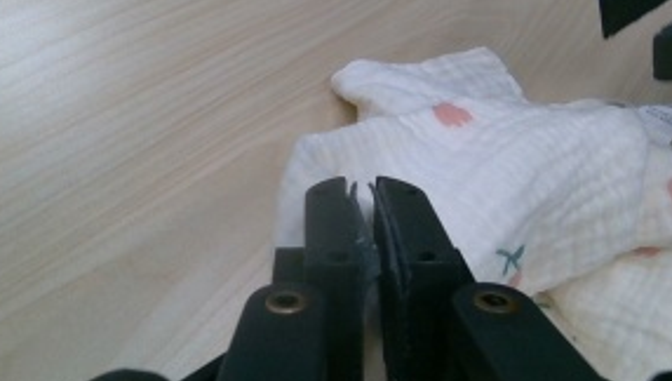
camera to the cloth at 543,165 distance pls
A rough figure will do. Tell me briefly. Around 16 cm.
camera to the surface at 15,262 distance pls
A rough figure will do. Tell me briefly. Around 17 cm.
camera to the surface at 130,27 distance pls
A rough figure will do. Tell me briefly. Around 25 cm.
